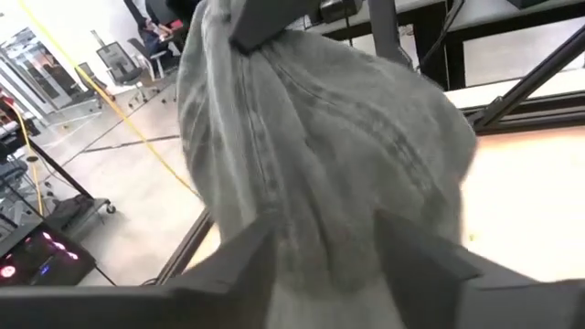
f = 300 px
Give the two-axis move, ignoring depth, that centers the gripper on the hanging hat at pixel (320, 136). Measure in centimeters. Return JSON. Positive means right and down. Answer: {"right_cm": 0.0, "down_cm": -2.8}
Along the tool's pointing axis, how far past the tip is the hanging hat at pixel (320, 136), in centimeters? Return JSON. Answer: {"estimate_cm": 1.4}
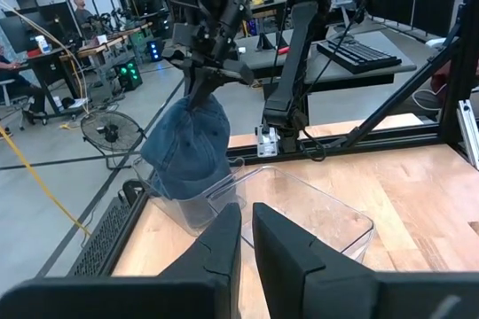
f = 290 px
Along the tool's pointing axis, how far past the tip is the hat at pixel (186, 145), in centimeters? Return JSON. Answer: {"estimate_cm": 40.4}
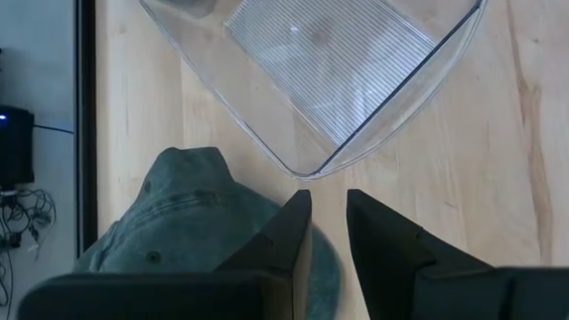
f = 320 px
Along the tool's pointing axis, how far past the tip is the green hat at pixel (189, 222), in centimeters? Return JSON. Answer: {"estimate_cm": 10.5}
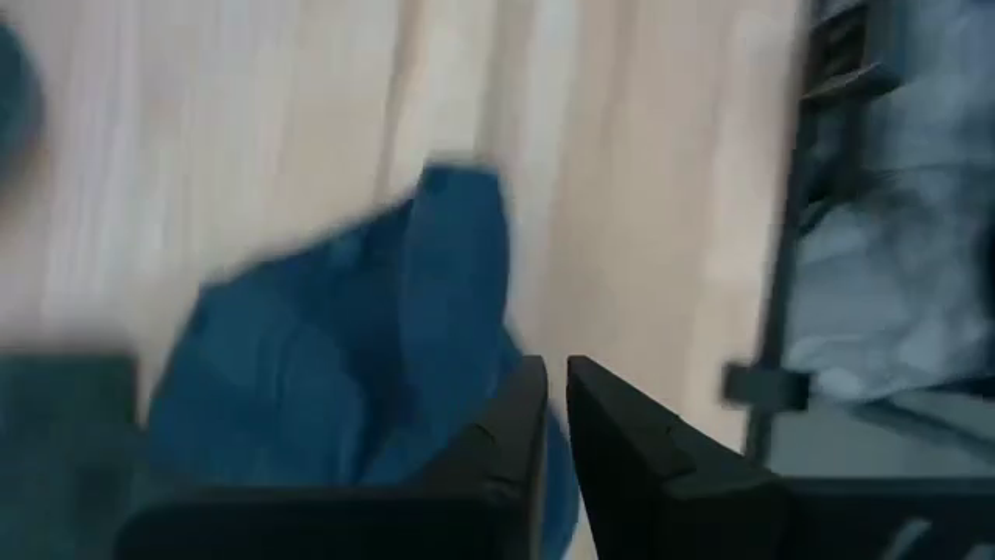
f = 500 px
Along the tool's pointing axis, how far past the tip is the blue hat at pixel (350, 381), in centimeters? Return JSON. Answer: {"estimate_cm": 11.3}
